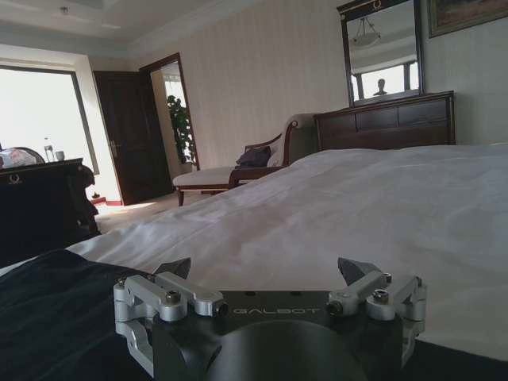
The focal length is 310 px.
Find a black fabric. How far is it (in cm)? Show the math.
Pixel: (256, 156)
Edge pixels: (236, 161), (270, 155)
Size in pixels = √((270 − 236)² + (161 − 155)²) = 35 px
Physical size ≈ 39.9 cm
Depth = focal length × physical size / size in pixels = 310 × 39.9 / 35 = 353.4 cm
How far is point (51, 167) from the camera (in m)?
2.82
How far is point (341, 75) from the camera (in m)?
3.29
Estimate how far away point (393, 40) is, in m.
2.91
